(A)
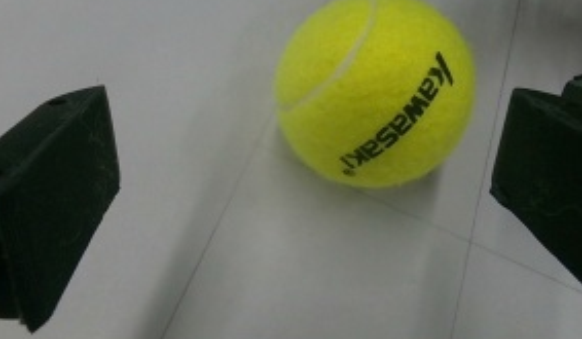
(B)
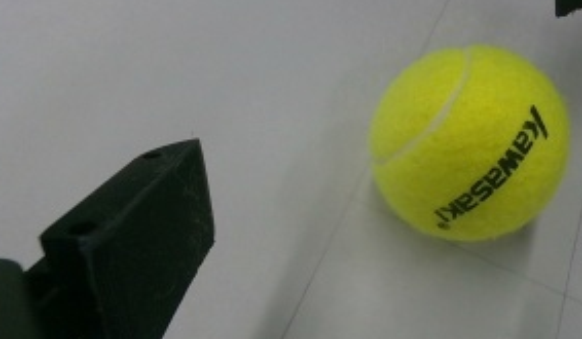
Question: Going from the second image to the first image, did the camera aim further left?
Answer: No

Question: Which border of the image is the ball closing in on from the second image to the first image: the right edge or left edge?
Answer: Left edge

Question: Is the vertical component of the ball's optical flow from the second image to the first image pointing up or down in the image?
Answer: Up

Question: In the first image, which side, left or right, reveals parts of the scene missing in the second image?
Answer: Right

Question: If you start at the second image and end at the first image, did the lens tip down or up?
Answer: Down

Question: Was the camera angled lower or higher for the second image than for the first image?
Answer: Higher

